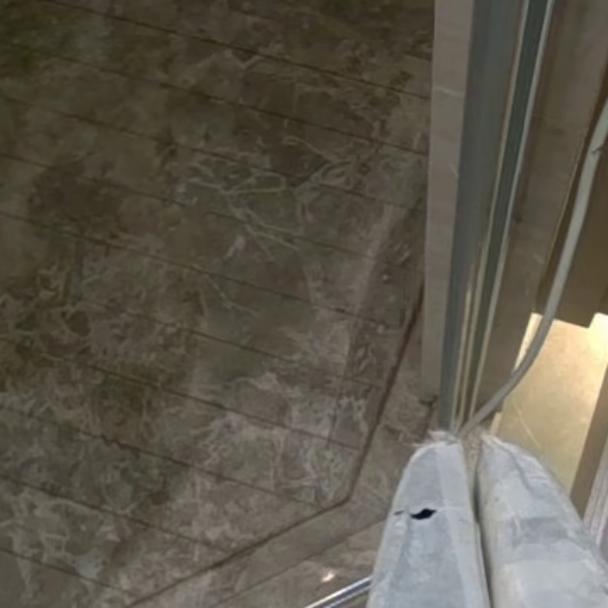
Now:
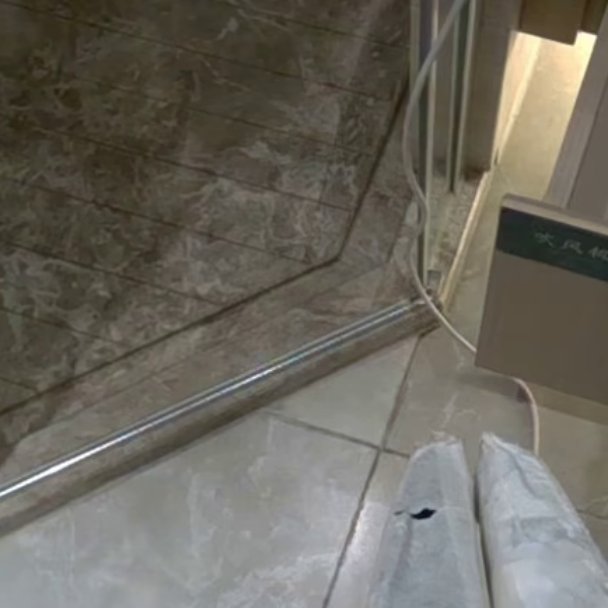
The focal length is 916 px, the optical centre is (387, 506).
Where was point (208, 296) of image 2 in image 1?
[217, 542]
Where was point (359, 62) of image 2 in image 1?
[369, 285]
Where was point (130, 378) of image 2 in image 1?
out of view
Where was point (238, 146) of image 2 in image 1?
[247, 376]
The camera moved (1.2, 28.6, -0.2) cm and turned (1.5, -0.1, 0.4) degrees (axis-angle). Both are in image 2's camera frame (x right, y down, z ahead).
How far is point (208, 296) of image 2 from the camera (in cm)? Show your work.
Match in image 1: (217, 542)
Lens distortion: small
Without the rotation = (217, 542) rotated by (-1.5, 0.1, -0.4) degrees = (219, 567)
Disparity in y = 567 − 296 = 271 px
Pixels from centre = 567 − 506 = 61 px
Depth = (focal length × move down − pixels from centre × move ahead) ÷ disparity = (916 × 28.6 − 61 × (-0.2)) ÷ 271 = (26197.6 − (-12.2)) ÷ 271 = 26209.8 ÷ 271 = 96.7 cm
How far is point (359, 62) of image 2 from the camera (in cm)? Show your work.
Match in image 1: (369, 285)
Lens distortion: small
Without the rotation = (369, 285) rotated by (-1.5, 0.1, -0.4) degrees = (369, 310)
Disparity in y = 310 − 62 = 248 px
Pixels from centre = 310 − 506 = -196 px
Depth = (focal length × move down − pixels from centre × move ahead) ÷ disparity = (916 × 28.6 − (-196) × (-0.2)) ÷ 248 = (26197.6 − 39.2) ÷ 248 = 26158.4 ÷ 248 = 105.5 cm
